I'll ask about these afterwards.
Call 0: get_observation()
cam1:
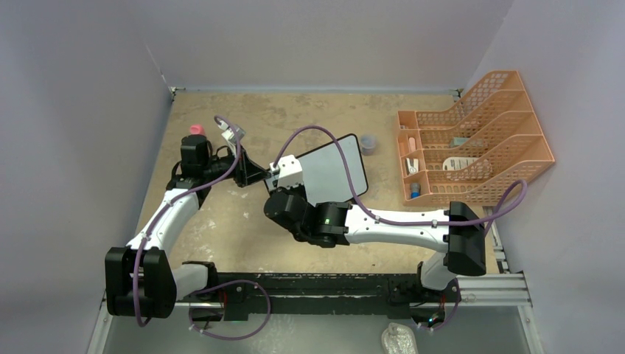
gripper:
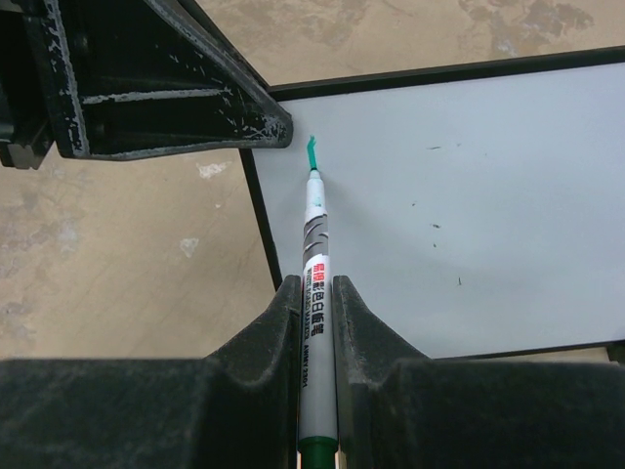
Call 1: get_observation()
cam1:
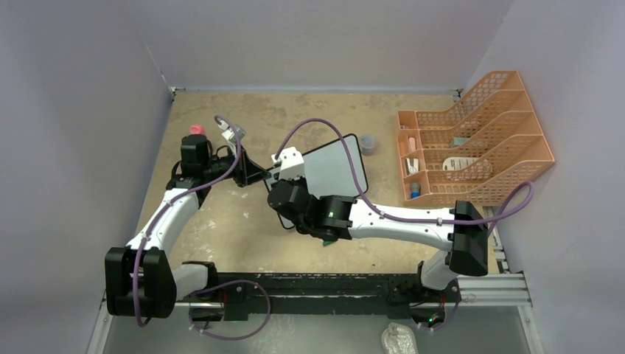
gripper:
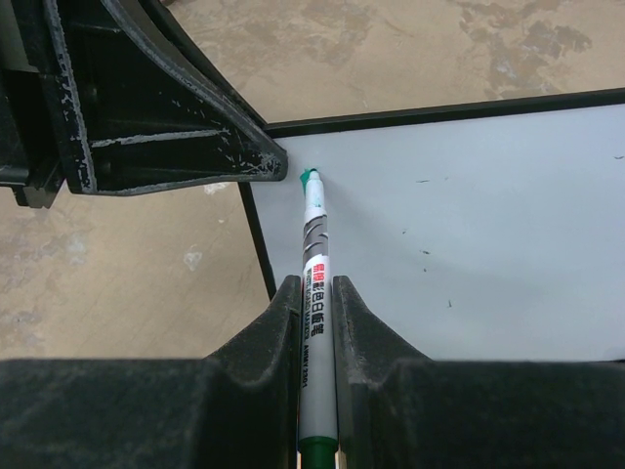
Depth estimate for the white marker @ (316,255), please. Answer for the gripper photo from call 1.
Relative to the camera, the white marker @ (316,255) sits at a depth of 0.154 meters.

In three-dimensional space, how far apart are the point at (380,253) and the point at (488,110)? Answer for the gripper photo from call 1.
In the real scene, the point at (380,253) and the point at (488,110) are separated by 0.091 meters, point to point.

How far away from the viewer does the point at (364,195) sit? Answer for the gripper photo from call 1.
The camera is separated from the point at (364,195) by 0.208 meters.

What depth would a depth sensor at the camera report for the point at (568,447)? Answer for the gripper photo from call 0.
Relative to the camera, the point at (568,447) sits at a depth of 0.030 meters.

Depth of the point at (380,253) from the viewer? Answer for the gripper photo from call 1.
The camera is separated from the point at (380,253) by 0.232 meters.

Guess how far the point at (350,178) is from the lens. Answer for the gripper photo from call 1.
The camera is separated from the point at (350,178) by 0.202 meters.

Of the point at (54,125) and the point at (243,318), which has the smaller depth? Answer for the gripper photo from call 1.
Looking at the point at (54,125) and the point at (243,318), the camera sits closer to the point at (54,125).

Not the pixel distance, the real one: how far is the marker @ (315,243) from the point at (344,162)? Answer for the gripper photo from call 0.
The estimated distance from the point at (344,162) to the marker @ (315,243) is 0.055 meters.

